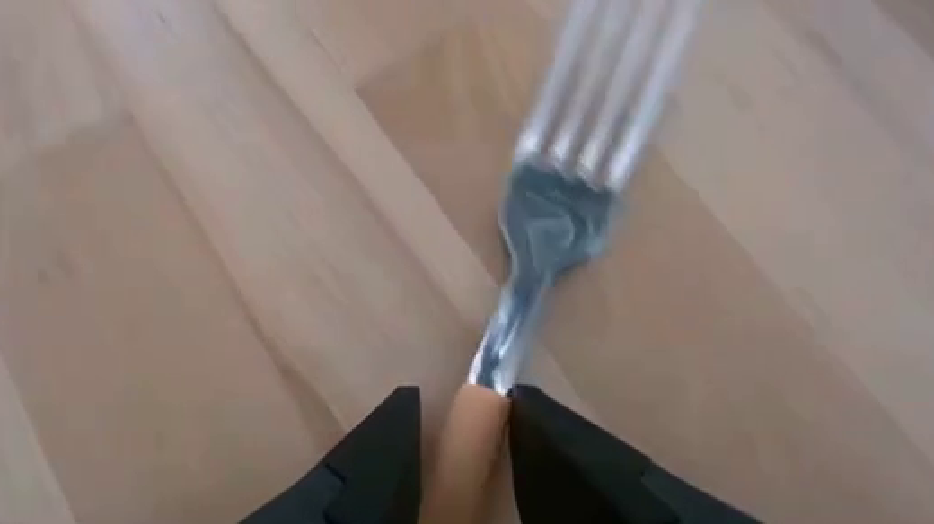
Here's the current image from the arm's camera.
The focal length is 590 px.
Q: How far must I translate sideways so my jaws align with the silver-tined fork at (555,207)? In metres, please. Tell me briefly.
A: Around 0.016m to the right.
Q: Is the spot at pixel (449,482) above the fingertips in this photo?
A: No.
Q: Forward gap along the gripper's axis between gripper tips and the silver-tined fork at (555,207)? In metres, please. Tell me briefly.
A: Roughly 0.010m.
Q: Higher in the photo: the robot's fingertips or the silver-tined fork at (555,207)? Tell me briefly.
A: The silver-tined fork at (555,207) is higher in the photo.
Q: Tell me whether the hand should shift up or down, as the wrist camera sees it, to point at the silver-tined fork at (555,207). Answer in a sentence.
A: Nudge it up.
